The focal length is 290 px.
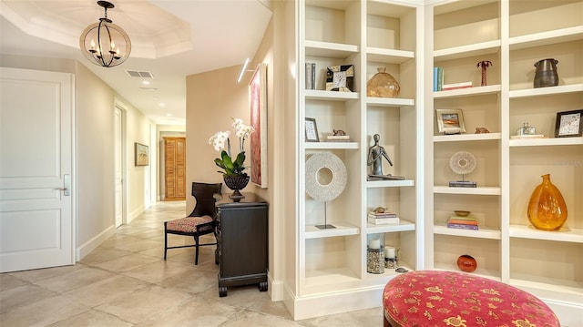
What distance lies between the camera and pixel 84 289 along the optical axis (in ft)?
9.43

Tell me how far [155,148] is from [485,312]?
31.5ft

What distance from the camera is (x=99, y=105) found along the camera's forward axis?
14.7 feet

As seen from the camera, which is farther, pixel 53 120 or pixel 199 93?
pixel 199 93

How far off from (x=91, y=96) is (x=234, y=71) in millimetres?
2095

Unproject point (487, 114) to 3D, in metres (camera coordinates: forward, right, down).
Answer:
(2.57, 1.75, -0.44)

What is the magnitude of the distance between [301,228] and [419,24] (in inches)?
79.9

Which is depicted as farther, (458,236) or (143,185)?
(143,185)

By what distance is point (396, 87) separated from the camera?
103 inches

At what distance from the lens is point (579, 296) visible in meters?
2.12

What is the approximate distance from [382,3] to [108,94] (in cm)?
458

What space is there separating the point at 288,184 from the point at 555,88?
2.18 metres

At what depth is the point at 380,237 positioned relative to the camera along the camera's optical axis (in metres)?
2.74

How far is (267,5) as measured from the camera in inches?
101

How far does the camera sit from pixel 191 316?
2328 millimetres

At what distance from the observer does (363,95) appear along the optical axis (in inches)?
94.5

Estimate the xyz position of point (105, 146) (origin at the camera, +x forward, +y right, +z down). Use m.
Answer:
(4.71, -3.04, -0.28)

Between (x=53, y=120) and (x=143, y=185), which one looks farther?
(x=143, y=185)

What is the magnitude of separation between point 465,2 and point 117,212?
20.7 ft

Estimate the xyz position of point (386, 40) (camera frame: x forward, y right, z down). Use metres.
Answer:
(2.77, 0.91, -1.18)

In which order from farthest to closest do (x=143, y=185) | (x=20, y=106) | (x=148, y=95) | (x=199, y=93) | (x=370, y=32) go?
(x=143, y=185)
(x=148, y=95)
(x=199, y=93)
(x=20, y=106)
(x=370, y=32)

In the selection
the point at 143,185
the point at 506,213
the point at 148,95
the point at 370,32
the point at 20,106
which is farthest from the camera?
the point at 143,185

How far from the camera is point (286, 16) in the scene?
2531mm
